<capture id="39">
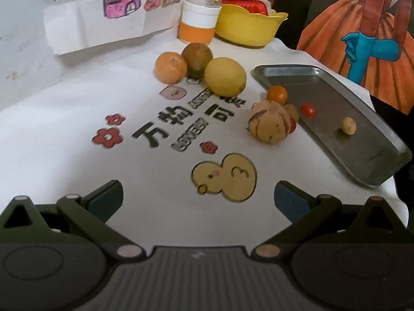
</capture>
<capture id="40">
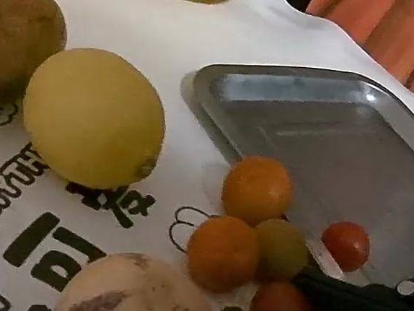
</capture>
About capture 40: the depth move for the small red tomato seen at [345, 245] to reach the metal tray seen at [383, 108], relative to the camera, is farther
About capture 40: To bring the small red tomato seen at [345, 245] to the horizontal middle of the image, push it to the left.
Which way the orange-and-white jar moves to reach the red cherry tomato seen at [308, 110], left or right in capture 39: right.
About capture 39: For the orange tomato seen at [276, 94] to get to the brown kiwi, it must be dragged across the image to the left.
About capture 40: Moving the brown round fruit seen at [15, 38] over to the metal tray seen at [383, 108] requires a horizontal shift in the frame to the right.
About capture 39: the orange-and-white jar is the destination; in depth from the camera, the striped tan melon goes farther
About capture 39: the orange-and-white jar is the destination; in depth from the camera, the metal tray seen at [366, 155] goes farther
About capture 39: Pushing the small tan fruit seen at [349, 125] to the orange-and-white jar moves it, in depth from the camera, farther
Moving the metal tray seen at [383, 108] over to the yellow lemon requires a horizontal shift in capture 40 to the left.
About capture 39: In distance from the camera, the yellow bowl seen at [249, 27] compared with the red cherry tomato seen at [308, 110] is farther.
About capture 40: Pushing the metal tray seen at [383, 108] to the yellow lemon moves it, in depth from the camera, closer
